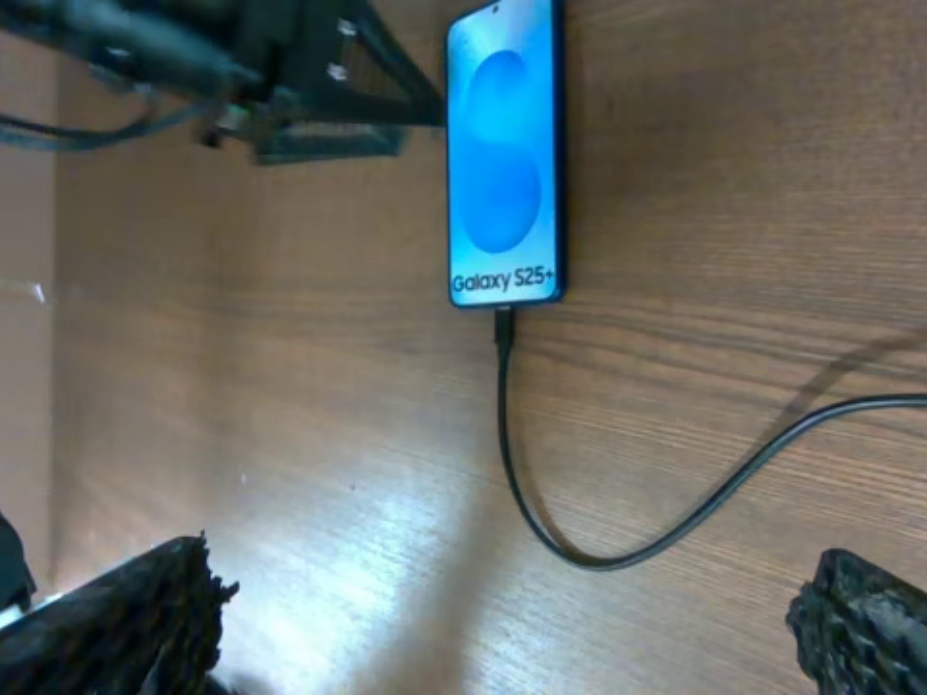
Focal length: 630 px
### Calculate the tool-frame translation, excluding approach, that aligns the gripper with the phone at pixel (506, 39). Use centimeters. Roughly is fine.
That's 1 centimetre left and 8 centimetres up.

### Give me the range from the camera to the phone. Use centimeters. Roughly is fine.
The phone sits about 32 centimetres away.

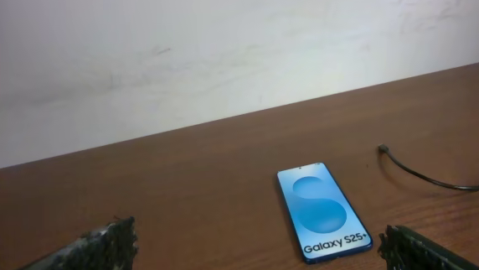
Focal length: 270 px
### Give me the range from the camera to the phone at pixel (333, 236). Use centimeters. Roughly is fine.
The phone sits about 30 centimetres away.

